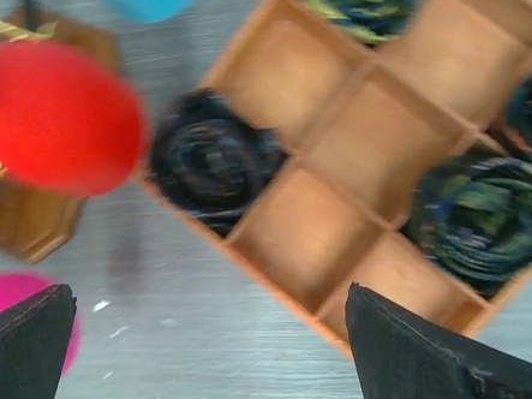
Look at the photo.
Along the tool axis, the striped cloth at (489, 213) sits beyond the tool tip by 12.8 cm.
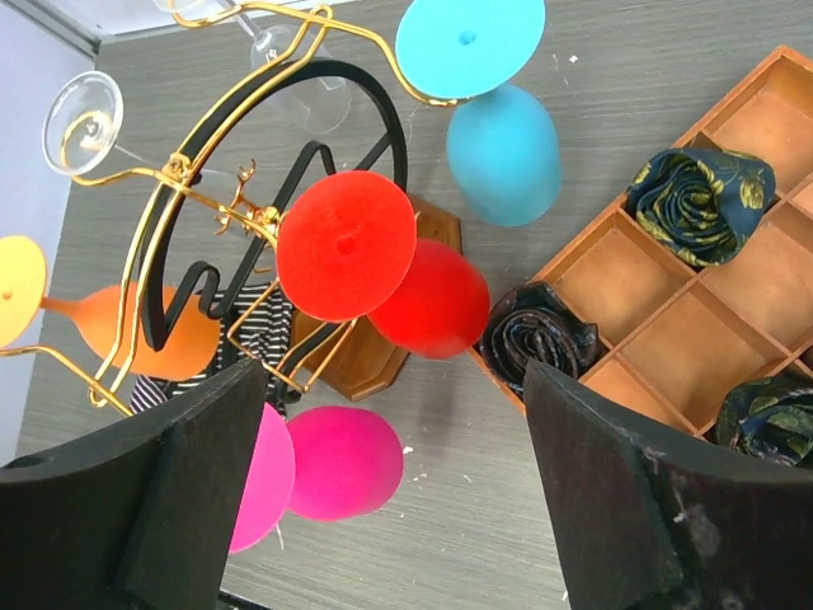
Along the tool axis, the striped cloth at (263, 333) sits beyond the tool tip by 25.7 cm.
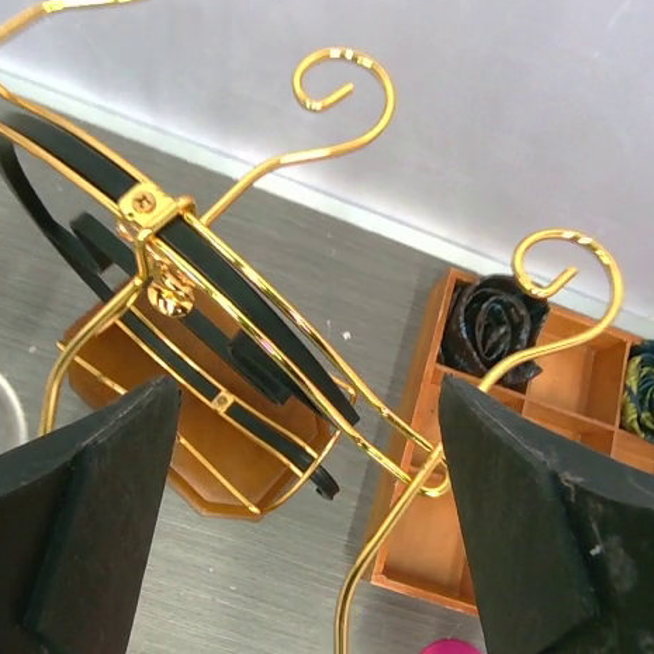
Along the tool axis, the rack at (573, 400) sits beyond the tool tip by 19.0 cm.
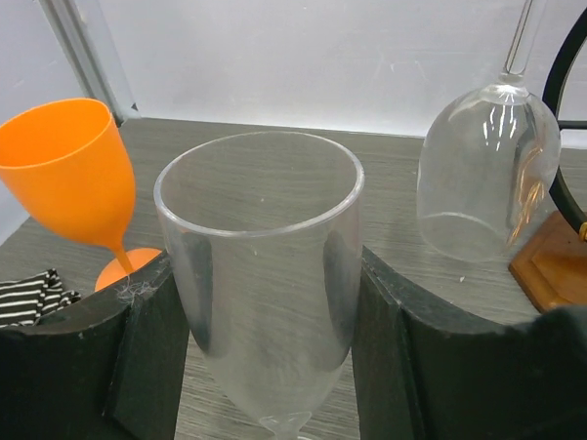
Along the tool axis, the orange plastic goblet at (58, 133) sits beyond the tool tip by 13.8 cm.
